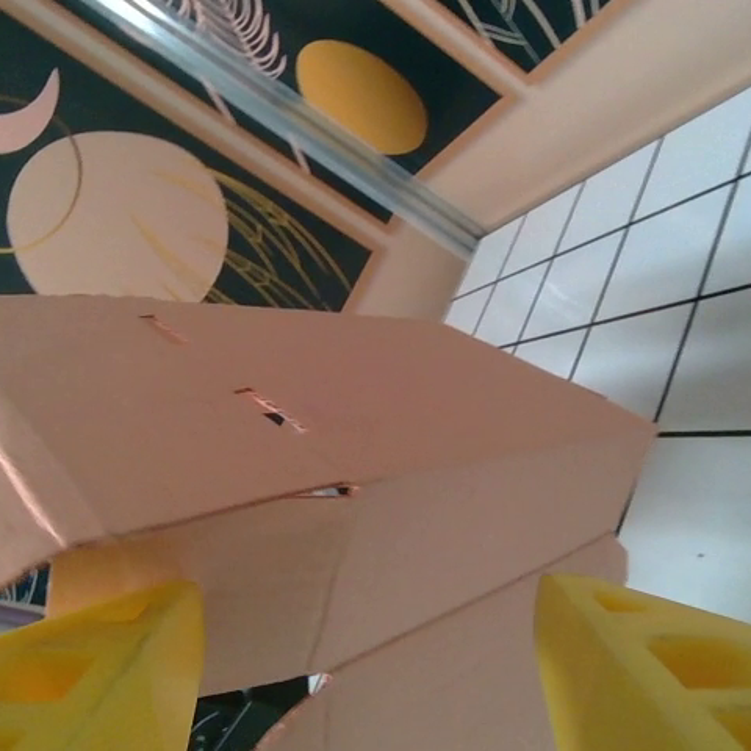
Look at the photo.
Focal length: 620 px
<question>Operator question: how far should I jog the arm left/right and up/down to center on the salmon-pink cardboard paper box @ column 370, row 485?</question>
<answer>Right by 1mm / up by 9mm</answer>
<question>Estimate how much forward motion is left before the fingertips come level with the salmon-pink cardboard paper box.</question>
<answer>~19mm</answer>
